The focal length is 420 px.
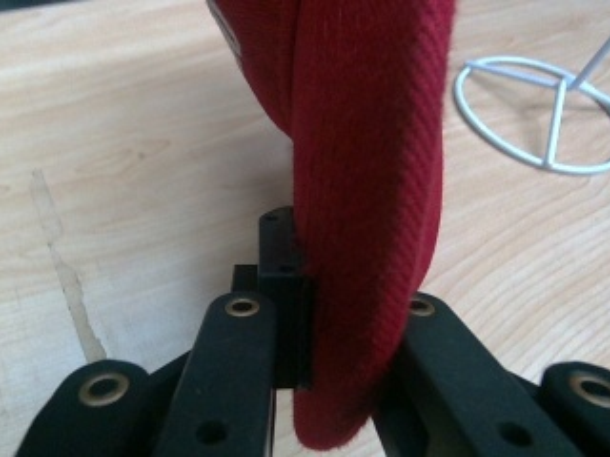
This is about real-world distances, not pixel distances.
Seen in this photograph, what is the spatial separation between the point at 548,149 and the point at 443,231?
0.113 metres

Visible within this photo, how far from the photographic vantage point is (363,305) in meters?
0.071

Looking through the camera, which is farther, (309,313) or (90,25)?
(90,25)

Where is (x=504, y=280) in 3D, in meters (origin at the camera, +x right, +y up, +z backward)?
(0.113, -0.030, -0.247)

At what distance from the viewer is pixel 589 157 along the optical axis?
1.067ft

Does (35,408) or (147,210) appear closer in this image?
(35,408)

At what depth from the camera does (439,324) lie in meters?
0.074

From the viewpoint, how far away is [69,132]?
0.259 meters

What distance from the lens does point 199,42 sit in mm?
336

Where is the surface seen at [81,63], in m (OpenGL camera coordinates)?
(-0.170, 0.125, -0.298)

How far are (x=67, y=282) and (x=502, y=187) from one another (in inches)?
10.81

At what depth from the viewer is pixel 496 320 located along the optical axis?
0.231m

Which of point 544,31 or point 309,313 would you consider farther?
point 544,31

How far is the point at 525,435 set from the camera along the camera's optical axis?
5.1 cm

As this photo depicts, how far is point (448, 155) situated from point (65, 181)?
25.4 centimetres

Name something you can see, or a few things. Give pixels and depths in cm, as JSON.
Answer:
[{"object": "red brim", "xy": [363, 208], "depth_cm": 6.7}]

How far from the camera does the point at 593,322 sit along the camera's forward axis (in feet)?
0.788

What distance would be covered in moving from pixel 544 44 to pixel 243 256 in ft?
1.230
